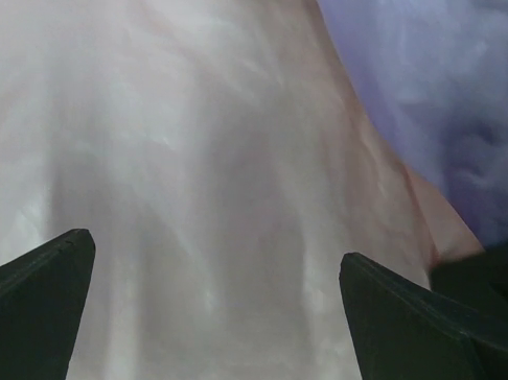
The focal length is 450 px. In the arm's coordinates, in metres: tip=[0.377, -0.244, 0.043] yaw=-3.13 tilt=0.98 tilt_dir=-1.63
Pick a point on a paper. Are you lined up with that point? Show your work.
Paper: at (127, 104)
Going straight down, the gripper lands at: (202, 257)
Error right in the picture ≈ -0.030 m
Error up in the picture ≈ 0.057 m
Picture right, in the arm's axes = (cos(yaw), sin(yaw)) = (cos(-3.13), sin(-3.13)) = (-1.000, -0.012)
Picture up, in the arm's axes = (-sin(yaw), cos(yaw)) = (0.012, -1.000)
Move = error right · picture right + error up · picture up = -0.030 · (-1.000, -0.012) + 0.057 · (0.012, -1.000) = (0.031, -0.057) m
New position = tip + move = (0.377, -0.244) + (0.031, -0.057) = (0.408, -0.301) m
Distance to move = √(0.031² + (-0.057)²) = 0.065 m
Lined up (within 0.02 m)? 0.065 ≥ 0.02, so no
